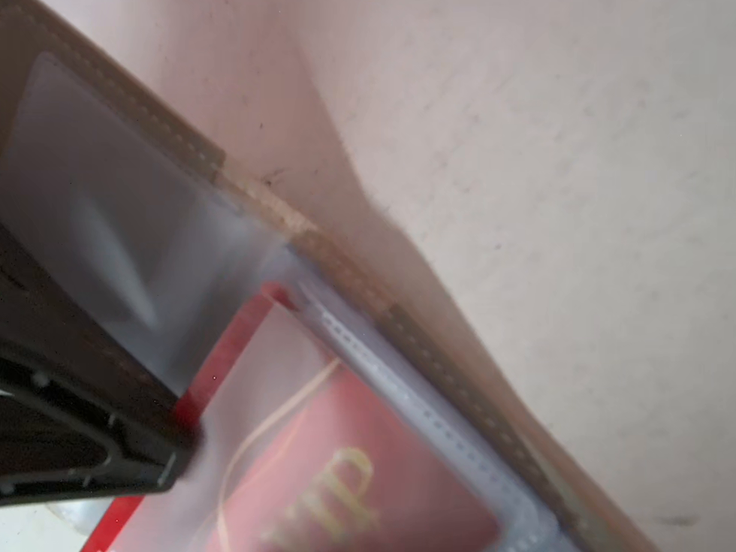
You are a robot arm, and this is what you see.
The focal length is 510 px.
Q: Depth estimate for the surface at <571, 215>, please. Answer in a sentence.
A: Judging by eye, the surface at <571, 215> is 0.083 m from the camera.
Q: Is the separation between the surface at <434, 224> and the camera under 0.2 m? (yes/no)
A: Yes
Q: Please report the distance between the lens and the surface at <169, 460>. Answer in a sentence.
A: The surface at <169, 460> lies at roughly 0.089 m from the camera.
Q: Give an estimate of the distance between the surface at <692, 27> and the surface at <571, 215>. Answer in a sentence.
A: The distance separating the surface at <692, 27> and the surface at <571, 215> is roughly 0.024 m.
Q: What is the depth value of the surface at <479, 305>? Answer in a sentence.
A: From where the picture was taken, the surface at <479, 305> is about 0.090 m away.
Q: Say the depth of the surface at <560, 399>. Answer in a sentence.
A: The distance between the lens and the surface at <560, 399> is 0.083 m.
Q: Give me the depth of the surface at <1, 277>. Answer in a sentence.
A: The photo places the surface at <1, 277> at a depth of 0.072 m.
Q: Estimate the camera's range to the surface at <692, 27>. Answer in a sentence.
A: From the viewpoint of this photo, the surface at <692, 27> is 0.078 m away.
